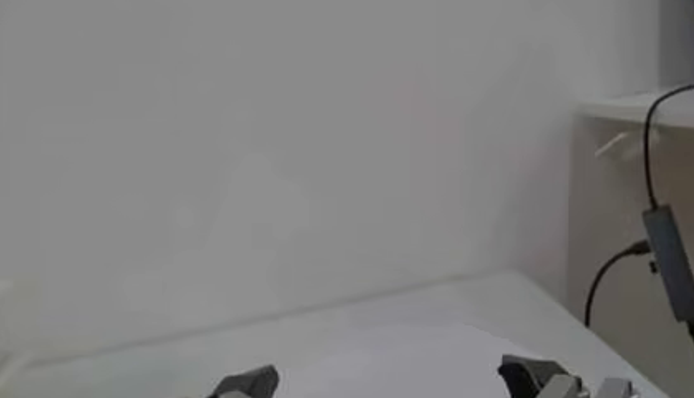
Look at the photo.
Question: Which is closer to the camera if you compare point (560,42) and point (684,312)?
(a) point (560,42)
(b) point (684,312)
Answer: (b) point (684,312)

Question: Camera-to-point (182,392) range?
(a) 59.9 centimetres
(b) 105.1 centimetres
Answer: (a) 59.9 centimetres

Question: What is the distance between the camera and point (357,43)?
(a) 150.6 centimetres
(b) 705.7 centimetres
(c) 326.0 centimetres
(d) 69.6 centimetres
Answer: (d) 69.6 centimetres

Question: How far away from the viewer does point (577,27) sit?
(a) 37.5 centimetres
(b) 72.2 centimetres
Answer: (b) 72.2 centimetres

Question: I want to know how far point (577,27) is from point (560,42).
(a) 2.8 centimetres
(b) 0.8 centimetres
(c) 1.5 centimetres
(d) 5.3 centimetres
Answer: (a) 2.8 centimetres

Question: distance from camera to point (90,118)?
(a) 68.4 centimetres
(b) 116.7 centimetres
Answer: (a) 68.4 centimetres

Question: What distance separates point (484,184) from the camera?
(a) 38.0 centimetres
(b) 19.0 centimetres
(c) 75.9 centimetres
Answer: (c) 75.9 centimetres

